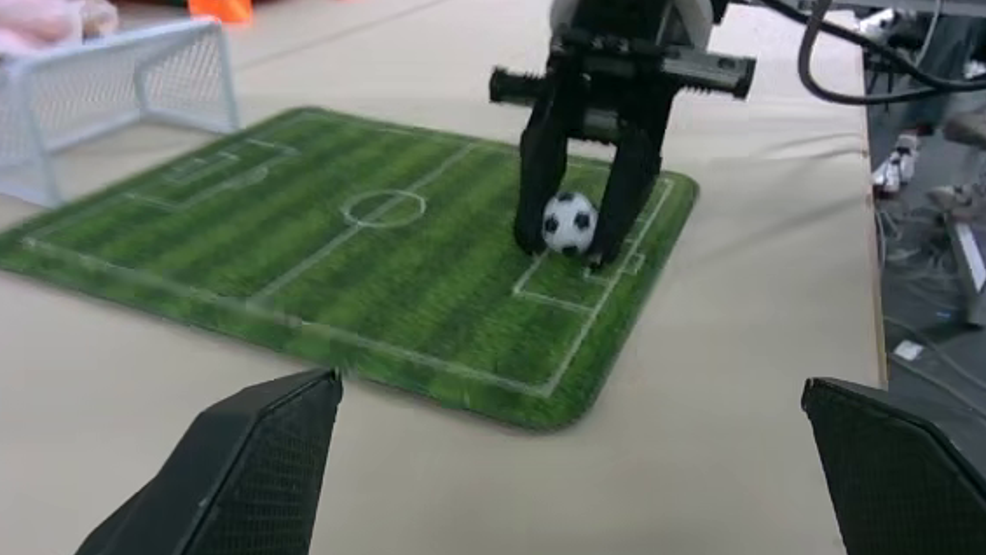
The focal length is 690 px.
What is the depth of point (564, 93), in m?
0.252
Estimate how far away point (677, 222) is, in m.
0.286
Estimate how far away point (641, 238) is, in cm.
27.1
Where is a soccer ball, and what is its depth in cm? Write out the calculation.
Location: (569, 220)
Opposite edges: (563, 254), (575, 194)
Size in the image = √((575 - 563)² + (254 - 194)²) = 61 px
Real size ≈ 2.3 cm
Distance from the camera = focal length × real size / size in the image = 690 × 2.3 / 61 = 26.0 cm
